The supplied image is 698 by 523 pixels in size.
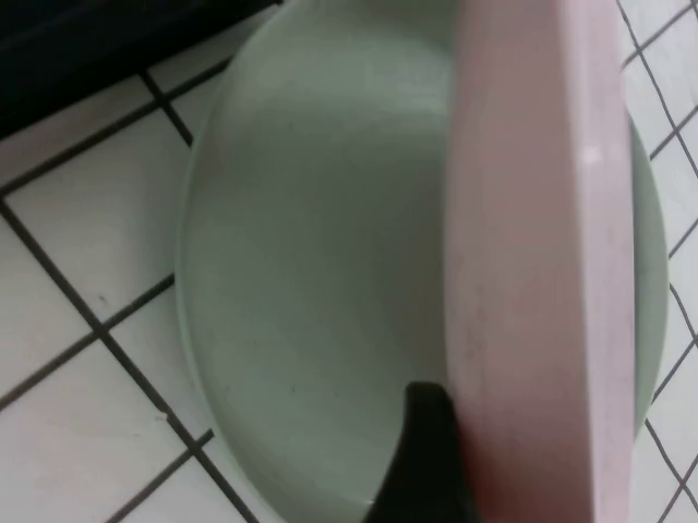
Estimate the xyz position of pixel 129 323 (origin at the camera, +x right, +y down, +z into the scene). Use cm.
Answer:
(-5.9, 1.5, 17.7)

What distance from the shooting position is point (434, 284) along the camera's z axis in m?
0.228

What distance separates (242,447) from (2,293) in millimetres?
74

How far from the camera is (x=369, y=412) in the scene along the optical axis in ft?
0.695

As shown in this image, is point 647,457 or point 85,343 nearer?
point 85,343

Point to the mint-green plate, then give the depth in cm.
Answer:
(316,271), 20.8 cm

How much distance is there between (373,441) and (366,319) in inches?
1.53

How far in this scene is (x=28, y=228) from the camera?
0.167 m

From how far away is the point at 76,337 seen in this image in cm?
17.0

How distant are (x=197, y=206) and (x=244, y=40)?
5.7 cm

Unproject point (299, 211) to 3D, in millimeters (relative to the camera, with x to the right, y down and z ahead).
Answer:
(-16, -18, 206)

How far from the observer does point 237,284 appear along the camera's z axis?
0.192 metres

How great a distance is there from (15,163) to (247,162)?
6.1cm

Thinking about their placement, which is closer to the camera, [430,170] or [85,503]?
[85,503]

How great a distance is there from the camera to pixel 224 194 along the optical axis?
0.631 feet

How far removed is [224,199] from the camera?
19.2 centimetres

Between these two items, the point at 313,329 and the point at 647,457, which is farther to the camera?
the point at 647,457

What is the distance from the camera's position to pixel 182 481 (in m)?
0.179

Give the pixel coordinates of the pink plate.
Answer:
(536, 271)
